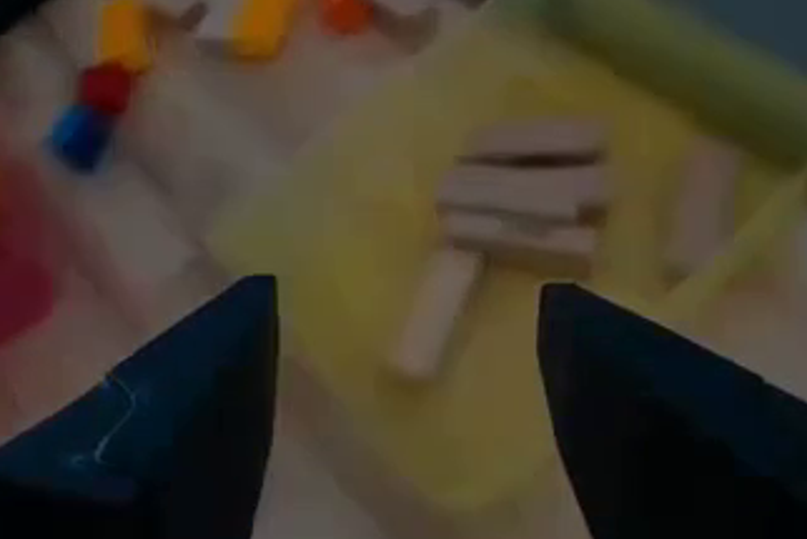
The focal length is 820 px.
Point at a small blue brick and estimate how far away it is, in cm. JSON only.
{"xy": [78, 136], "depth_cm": 52.8}
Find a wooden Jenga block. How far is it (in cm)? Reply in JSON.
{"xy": [452, 269], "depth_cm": 41.8}
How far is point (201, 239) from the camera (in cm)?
49.0
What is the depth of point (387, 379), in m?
0.409
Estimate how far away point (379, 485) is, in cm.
38.0
